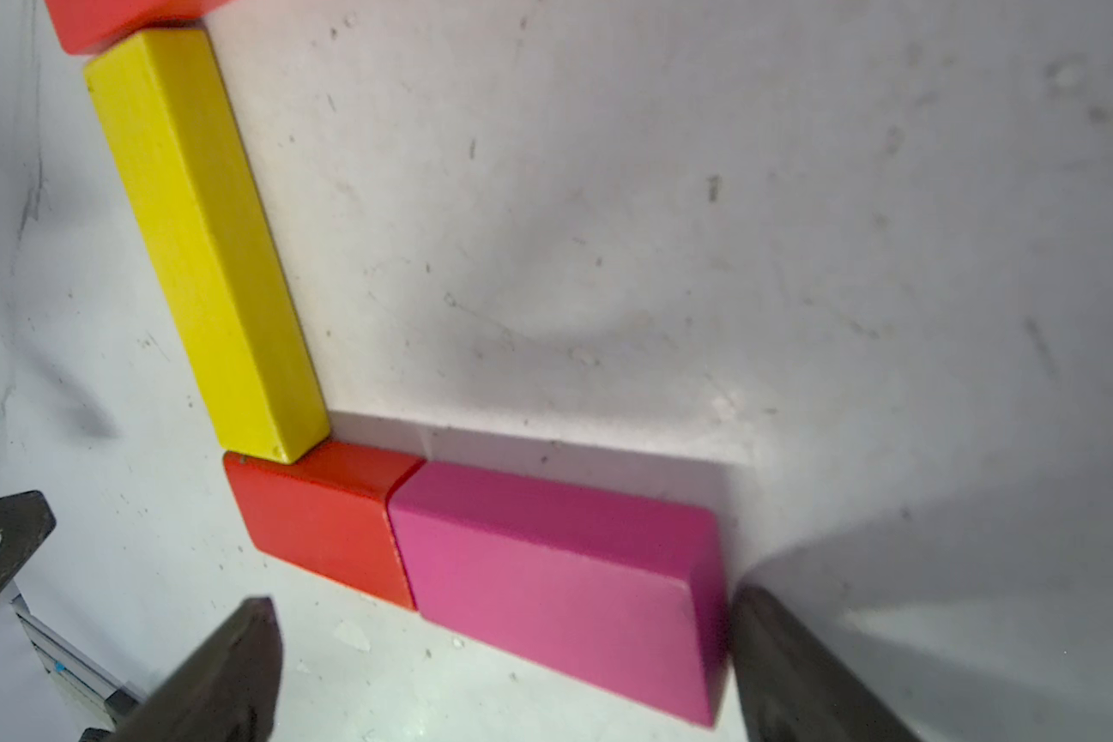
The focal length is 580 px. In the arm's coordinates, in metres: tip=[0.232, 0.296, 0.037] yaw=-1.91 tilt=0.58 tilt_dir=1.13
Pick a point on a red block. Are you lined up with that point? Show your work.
Red block: pixel (313, 506)
Spot straight below the gripper: (529, 589)
Offset right in the image ≈ -0.056 m
Offset up in the image ≈ -0.009 m (measured parallel to the ground, though from here the point appears above the landing spot)
Image right, in the arm's axes = (cos(yaw), sin(yaw)) = (cos(-1.91), sin(-1.91)) = (-0.333, -0.943)
Image up, in the arm's axes = (-sin(yaw), cos(yaw)) = (0.943, -0.333)
Move = offset right × image right + offset up × image up = -0.056 × (-0.333, -0.943) + (-0.009) × (0.943, -0.333) = (0.010, 0.056) m
New position = tip + move = (0.232, 0.296) + (0.010, 0.056) = (0.242, 0.352) m
Length of the move = √(0.010² + 0.056²) = 0.057 m
Lined up (within 0.02 m)? 0.057 ≥ 0.02, so no
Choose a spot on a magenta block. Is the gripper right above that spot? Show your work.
Magenta block: pixel (576, 577)
Spot straight below the gripper: (529, 589)
Offset right in the image ≈ 0.008 m
Offset up in the image ≈ 0.007 m
Image right, in the arm's axes = (cos(yaw), sin(yaw)) = (cos(-1.91), sin(-1.91)) = (-0.333, -0.943)
Image up, in the arm's axes = (-sin(yaw), cos(yaw)) = (0.943, -0.333)
Move = offset right × image right + offset up × image up = 0.008 × (-0.333, -0.943) + 0.007 × (0.943, -0.333) = (0.004, -0.010) m
New position = tip + move = (0.232, 0.296) + (0.004, -0.010) = (0.236, 0.286) m
Length of the move = √(0.004² + (-0.010)²) = 0.011 m
Lined up (within 0.02 m)? 0.011 < 0.02, so yes
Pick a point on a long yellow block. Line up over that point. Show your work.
Long yellow block: pixel (153, 81)
Spot straight below the gripper: (529, 589)
Offset right in the image ≈ -0.084 m
Offset up in the image ≈ 0.075 m
Image right, in the arm's axes = (cos(yaw), sin(yaw)) = (cos(-1.91), sin(-1.91)) = (-0.333, -0.943)
Image up, in the arm's axes = (-sin(yaw), cos(yaw)) = (0.943, -0.333)
Move = offset right × image right + offset up × image up = -0.084 × (-0.333, -0.943) + 0.075 × (0.943, -0.333) = (0.099, 0.054) m
New position = tip + move = (0.232, 0.296) + (0.099, 0.054) = (0.331, 0.350) m
Length of the move = √(0.099² + 0.054²) = 0.113 m
Lined up before the move (within 0.02 m)? 0.113 ≥ 0.02, so no
